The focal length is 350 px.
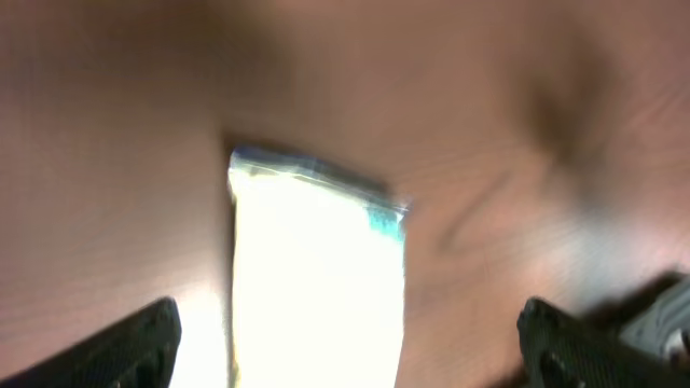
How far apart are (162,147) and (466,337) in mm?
302

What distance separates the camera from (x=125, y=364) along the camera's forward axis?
75 mm

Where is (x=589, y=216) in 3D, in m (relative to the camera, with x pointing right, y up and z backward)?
(0.269, -0.024, -0.386)

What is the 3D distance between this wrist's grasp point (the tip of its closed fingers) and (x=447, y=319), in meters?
0.253

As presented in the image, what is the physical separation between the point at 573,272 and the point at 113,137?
0.439 meters

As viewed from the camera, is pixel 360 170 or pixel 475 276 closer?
pixel 360 170

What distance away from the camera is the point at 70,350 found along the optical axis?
6.7cm

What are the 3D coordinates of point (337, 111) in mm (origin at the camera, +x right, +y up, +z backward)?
(-7, 63, -264)

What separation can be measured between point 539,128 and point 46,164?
397 mm

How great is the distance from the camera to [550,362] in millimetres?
78

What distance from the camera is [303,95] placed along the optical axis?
253 millimetres

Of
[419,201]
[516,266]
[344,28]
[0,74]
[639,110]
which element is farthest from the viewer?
[639,110]

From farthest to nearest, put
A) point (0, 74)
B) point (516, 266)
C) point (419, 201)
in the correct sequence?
1. point (516, 266)
2. point (419, 201)
3. point (0, 74)

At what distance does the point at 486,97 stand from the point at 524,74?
53 mm

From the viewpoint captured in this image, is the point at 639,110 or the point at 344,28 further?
the point at 639,110

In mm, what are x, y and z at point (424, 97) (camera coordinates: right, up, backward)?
(64, 81, -293)

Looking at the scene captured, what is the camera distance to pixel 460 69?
1.002 ft

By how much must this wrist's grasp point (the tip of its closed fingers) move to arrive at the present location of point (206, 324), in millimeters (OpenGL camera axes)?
(-94, -54, -139)

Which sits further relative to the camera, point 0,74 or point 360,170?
point 360,170

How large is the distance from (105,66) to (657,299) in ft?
1.890

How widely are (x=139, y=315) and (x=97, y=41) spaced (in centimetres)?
19.5

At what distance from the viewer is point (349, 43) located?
0.263 meters

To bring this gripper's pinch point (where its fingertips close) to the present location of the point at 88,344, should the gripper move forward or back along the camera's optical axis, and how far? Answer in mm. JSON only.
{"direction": "back", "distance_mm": 26}

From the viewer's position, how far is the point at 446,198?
310mm

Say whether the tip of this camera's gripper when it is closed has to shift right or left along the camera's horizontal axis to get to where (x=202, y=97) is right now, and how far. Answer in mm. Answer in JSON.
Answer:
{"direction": "left", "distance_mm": 94}

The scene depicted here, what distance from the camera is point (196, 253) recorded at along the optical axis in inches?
8.98

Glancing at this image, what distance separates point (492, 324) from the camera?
338mm
